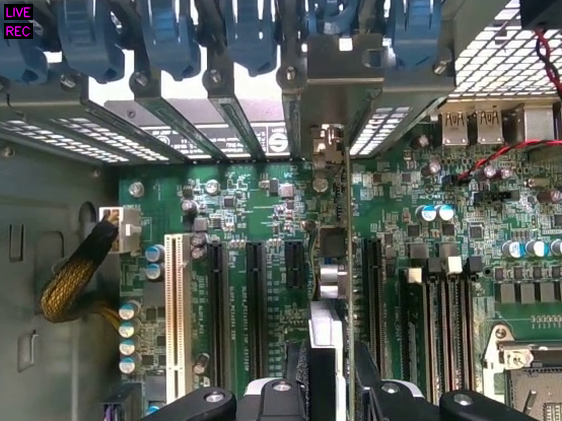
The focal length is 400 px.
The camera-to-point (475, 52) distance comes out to 0.131 m.
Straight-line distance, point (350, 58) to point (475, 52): 0.055 m.
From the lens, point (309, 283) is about 0.216 m away.
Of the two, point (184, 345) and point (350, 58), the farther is point (184, 345).
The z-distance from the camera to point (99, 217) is 0.196 m.
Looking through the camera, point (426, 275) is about 0.198 m away.
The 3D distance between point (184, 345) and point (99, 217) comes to 0.076 m.
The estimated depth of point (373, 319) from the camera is 0.209 m.
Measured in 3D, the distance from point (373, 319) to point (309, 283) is 0.038 m.
